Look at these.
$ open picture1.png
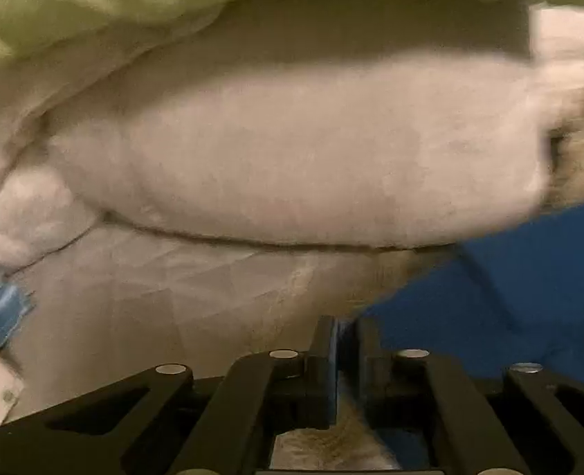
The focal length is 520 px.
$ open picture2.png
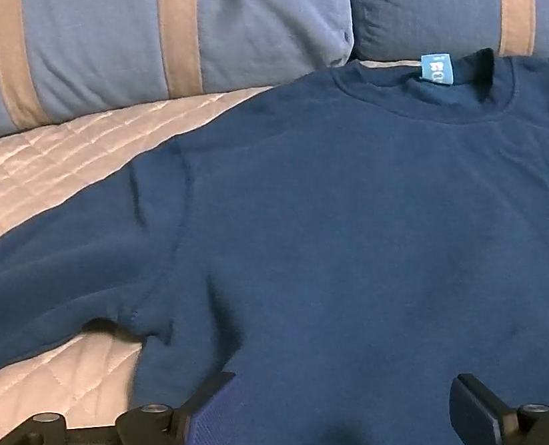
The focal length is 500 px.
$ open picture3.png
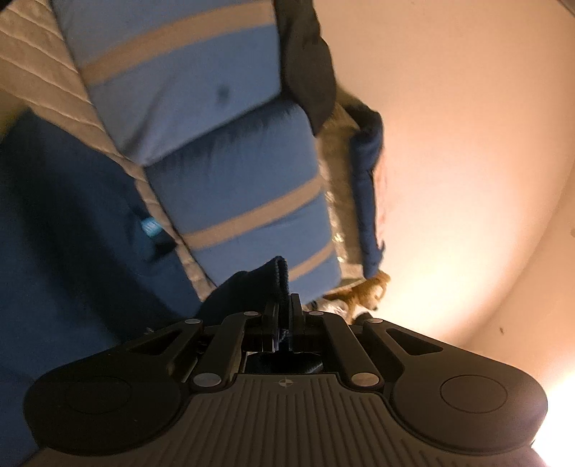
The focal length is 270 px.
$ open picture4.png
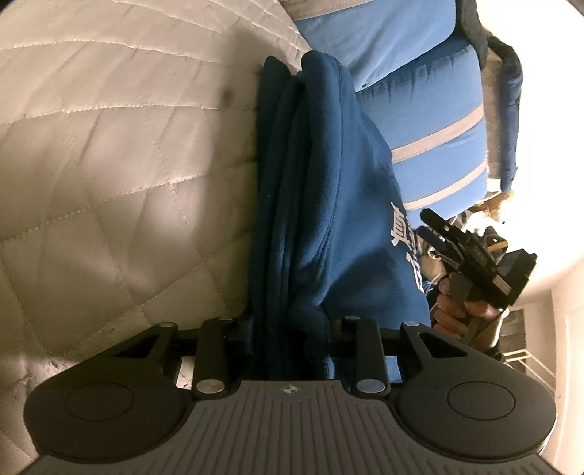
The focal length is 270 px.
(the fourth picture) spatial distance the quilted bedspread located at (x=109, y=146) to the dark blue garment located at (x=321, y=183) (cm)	10.8
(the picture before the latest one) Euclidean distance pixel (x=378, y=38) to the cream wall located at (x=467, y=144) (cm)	52.5
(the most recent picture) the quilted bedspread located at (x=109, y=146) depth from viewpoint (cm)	8.8
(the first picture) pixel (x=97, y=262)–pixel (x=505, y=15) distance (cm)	36.6
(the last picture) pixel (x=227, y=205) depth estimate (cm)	14.6
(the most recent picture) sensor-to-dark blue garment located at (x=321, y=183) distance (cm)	14.7
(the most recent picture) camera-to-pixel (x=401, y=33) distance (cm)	32.0
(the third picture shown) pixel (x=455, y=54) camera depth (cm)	55.1
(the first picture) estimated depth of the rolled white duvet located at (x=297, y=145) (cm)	25.1
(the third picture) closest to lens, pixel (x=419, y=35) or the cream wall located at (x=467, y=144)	pixel (x=419, y=35)
